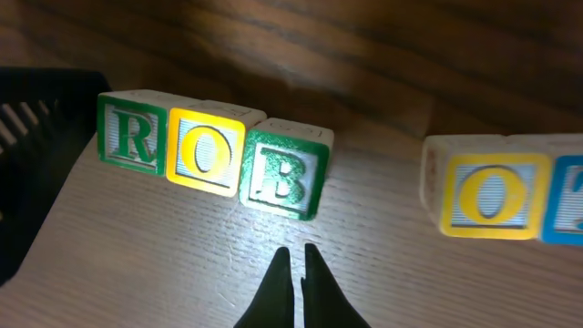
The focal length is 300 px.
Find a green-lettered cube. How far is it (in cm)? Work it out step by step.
Pixel: (288, 147)
Edges: (243, 158), (324, 176)
Span in the image = sqrt((324 - 243)**2 + (176 - 158)**2) = 83 px
Actual span ~ 2.9 cm
Distance from the camera = focal length * actual span / span in the image = 300 * 2.9 / 83 = 10.5 cm
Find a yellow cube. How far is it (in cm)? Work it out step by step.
Pixel: (209, 126)
Edges: (168, 135), (242, 153)
Span in the image = sqrt((242 - 168)**2 + (153 - 135)**2) = 76 px
Actual span ~ 2.9 cm
Distance from the camera = focal length * actual span / span in the image = 300 * 2.9 / 76 = 11.4 cm
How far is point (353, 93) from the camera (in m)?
0.122
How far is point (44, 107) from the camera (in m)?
0.107
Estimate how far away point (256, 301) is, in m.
0.062
